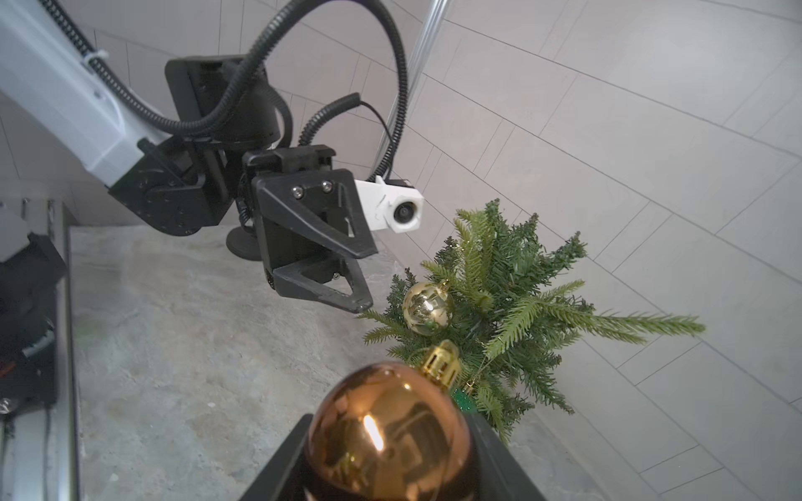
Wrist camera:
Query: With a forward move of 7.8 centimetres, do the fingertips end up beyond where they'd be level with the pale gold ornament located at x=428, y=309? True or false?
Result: false
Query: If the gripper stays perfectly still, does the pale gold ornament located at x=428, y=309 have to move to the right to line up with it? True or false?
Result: false
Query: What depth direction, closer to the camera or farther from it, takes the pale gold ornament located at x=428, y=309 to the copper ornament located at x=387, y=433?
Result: closer
